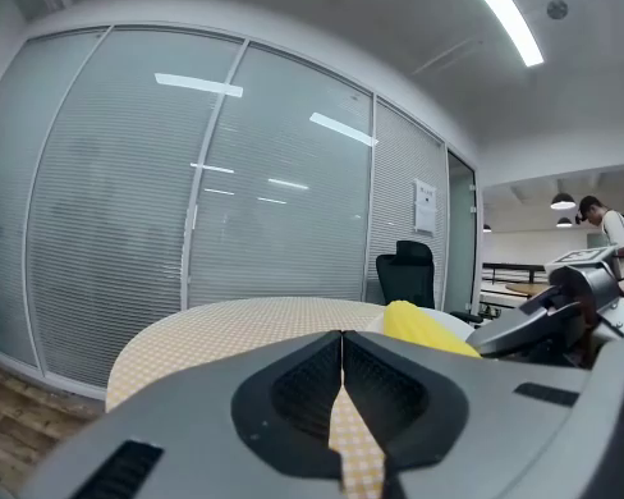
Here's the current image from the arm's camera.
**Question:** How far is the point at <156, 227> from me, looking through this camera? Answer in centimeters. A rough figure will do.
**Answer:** 81

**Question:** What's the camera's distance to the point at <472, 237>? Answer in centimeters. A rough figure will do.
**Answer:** 204

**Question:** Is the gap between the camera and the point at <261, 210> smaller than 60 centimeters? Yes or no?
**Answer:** No

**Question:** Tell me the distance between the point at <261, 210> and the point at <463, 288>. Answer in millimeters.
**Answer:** 2647

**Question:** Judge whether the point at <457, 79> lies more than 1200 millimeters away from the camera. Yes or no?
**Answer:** Yes

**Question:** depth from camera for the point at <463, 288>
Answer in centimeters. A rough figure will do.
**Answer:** 212

